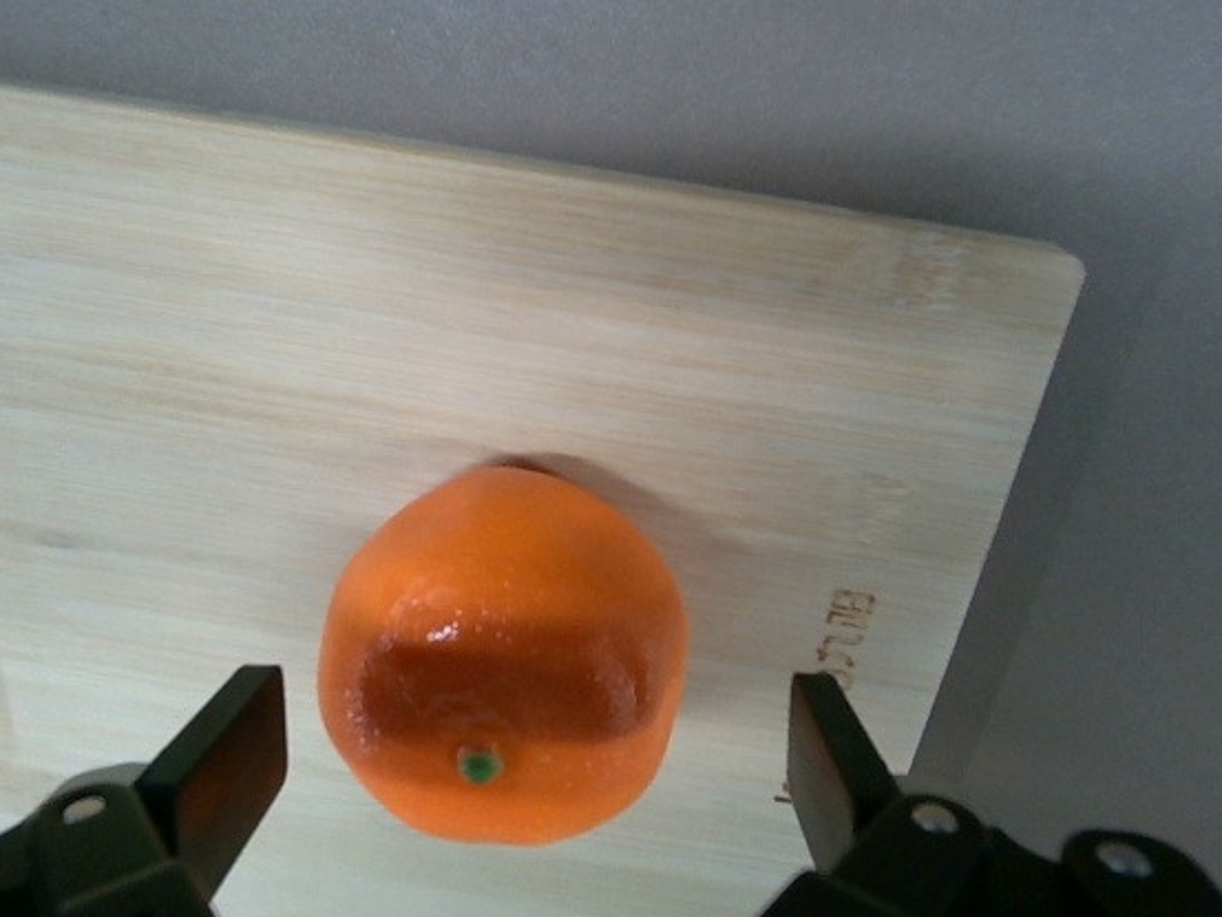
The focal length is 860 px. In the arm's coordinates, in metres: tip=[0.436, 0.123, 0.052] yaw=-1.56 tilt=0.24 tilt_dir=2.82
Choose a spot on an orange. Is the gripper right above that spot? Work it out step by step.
Orange: at (504, 650)
Where the gripper would land: (538, 720)
Offset right in the image ≈ -0.005 m
Offset up in the image ≈ 0.018 m
Image right, in the arm's axes = (cos(yaw), sin(yaw)) = (cos(-1.56), sin(-1.56)) = (0.011, -1.000)
Image up, in the arm's axes = (-sin(yaw), cos(yaw)) = (1.000, 0.011)
Move = offset right × image right + offset up × image up = -0.005 × (0.011, -1.000) + 0.018 × (1.000, 0.011) = (0.018, 0.005) m
New position = tip + move = (0.436, 0.123) + (0.018, 0.005) = (0.454, 0.128) m
Length of the move = √(0.018² + 0.005²) = 0.019 m
Lined up (within 0.02 m)? 0.019 < 0.02, so yes
